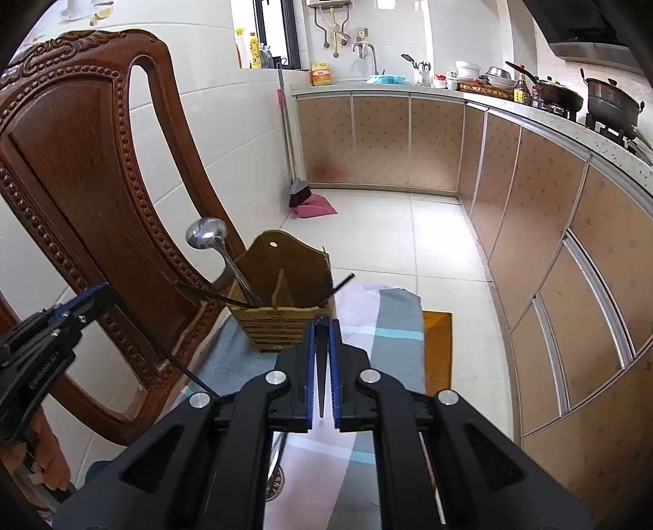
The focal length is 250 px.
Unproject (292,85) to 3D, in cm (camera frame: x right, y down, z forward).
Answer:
(-20.5, -119.2, 135.2)

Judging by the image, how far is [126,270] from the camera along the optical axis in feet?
0.808

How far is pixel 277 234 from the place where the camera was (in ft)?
1.032

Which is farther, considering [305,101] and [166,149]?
[305,101]

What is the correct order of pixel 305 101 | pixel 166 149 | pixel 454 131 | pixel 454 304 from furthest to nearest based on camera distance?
pixel 305 101
pixel 454 131
pixel 454 304
pixel 166 149

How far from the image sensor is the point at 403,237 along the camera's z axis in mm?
1311

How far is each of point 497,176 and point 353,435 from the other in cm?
112.2

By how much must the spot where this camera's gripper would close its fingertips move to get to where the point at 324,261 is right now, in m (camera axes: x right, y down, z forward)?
(0.000, -0.042, 0.206)

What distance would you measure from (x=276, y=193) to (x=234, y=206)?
38.8 centimetres

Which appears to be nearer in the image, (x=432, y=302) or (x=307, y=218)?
(x=432, y=302)

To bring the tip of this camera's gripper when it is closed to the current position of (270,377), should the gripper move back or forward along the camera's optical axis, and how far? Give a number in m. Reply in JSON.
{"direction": "back", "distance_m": 0.052}

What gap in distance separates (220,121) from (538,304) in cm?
127.7

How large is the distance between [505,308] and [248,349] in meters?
0.917

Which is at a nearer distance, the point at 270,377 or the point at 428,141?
the point at 270,377

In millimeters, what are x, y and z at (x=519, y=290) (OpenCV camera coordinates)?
(689, 90, 684)

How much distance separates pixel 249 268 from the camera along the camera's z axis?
35.1 centimetres

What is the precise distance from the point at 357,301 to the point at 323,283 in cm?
13.0

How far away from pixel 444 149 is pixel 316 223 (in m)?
0.989

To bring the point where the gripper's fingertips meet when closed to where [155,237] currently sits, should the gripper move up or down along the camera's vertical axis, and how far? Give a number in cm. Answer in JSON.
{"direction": "up", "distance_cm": 7.4}

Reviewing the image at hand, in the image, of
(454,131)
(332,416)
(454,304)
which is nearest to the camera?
(332,416)

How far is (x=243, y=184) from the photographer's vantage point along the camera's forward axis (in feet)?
3.432

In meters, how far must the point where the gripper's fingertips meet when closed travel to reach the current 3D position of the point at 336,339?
0.025

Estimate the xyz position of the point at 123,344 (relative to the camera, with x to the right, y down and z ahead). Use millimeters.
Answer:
(-252, 100, 230)

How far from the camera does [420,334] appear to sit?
37.4cm

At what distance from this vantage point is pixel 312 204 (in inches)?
61.26

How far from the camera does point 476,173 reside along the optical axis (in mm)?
1145

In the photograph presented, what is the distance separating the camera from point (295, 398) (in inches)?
2.85
